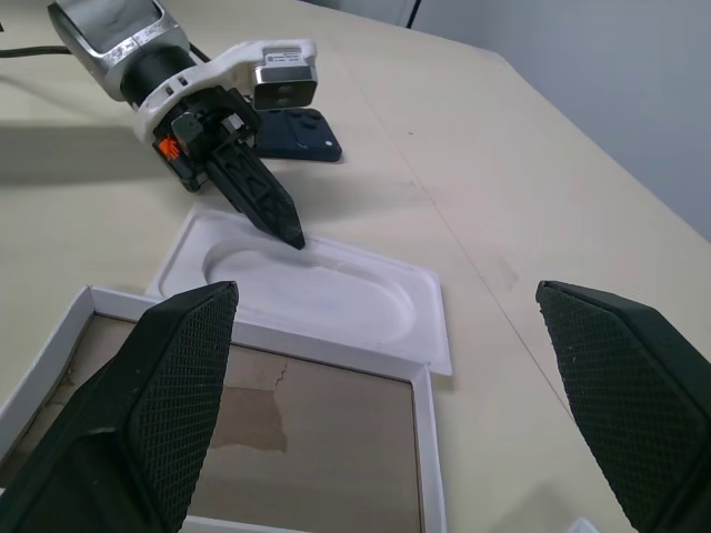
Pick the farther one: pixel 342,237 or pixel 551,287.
pixel 342,237
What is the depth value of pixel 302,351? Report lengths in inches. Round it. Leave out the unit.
9
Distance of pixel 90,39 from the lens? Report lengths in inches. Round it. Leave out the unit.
9
